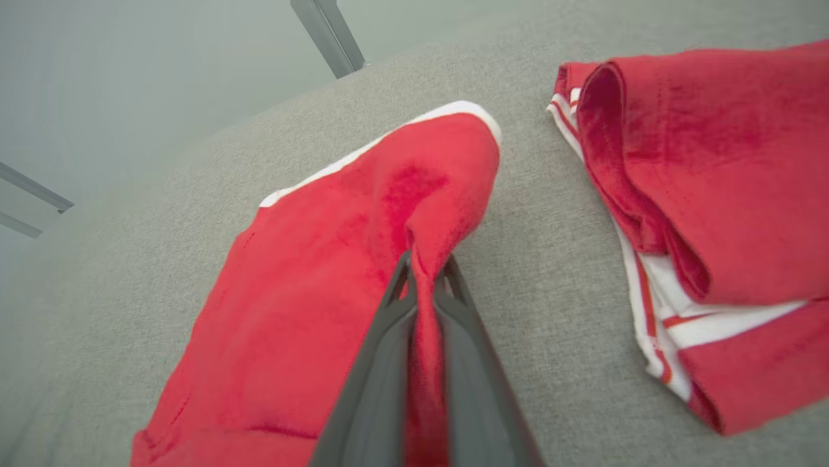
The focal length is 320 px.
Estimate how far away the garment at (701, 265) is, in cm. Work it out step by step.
Real size ≈ 14.1 cm
Endpoints: (686, 53), (713, 427)
Size in the image = √((713 − 686)² + (427 − 53)²) = 375 px
Depth = focal length × real size / size in the image = 320 × 14.1 / 375 = 12.0 cm
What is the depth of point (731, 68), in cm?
12.1
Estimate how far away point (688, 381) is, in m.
0.109
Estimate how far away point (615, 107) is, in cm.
14.9
